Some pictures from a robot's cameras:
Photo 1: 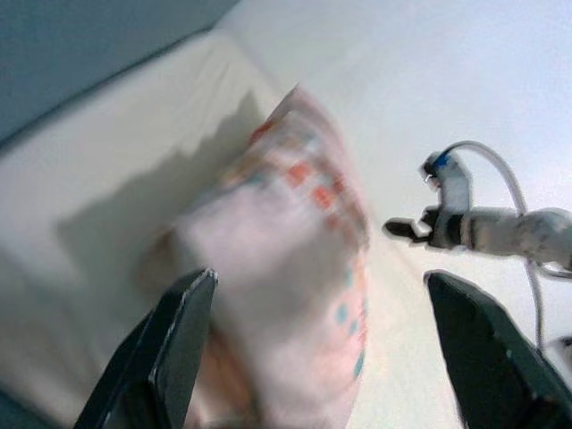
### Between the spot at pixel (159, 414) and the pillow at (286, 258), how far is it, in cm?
32.3 cm

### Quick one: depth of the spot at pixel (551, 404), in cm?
6.8 cm

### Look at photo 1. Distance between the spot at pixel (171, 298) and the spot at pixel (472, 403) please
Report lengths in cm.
7.4 cm

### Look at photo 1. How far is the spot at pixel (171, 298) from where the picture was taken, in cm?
8.7 cm

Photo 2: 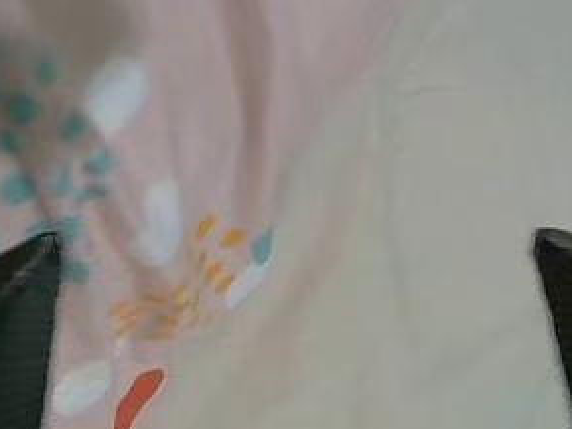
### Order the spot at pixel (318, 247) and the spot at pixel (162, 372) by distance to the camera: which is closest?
the spot at pixel (162, 372)

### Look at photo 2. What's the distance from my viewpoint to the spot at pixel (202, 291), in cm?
24.8 cm

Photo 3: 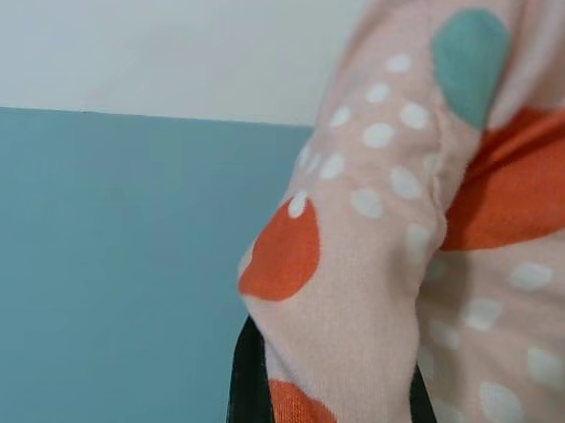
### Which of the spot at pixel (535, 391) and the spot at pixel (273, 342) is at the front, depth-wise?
the spot at pixel (273, 342)

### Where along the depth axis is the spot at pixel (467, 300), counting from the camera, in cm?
10.6 cm

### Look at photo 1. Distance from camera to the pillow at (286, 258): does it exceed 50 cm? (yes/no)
no

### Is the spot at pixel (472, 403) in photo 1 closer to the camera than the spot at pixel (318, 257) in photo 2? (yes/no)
yes

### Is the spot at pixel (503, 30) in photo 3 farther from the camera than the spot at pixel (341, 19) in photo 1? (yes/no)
no

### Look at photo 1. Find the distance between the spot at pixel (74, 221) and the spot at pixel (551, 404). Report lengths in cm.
42.8 cm

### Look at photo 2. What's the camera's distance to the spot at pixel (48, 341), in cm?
10.6 cm

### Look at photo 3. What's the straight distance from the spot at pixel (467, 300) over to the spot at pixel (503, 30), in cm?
6.8 cm

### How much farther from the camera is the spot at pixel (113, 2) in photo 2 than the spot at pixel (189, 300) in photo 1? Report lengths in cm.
10.0 cm

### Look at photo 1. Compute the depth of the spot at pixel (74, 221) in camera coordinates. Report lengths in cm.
39.0 cm

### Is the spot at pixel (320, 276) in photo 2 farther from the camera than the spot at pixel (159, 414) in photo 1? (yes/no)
yes

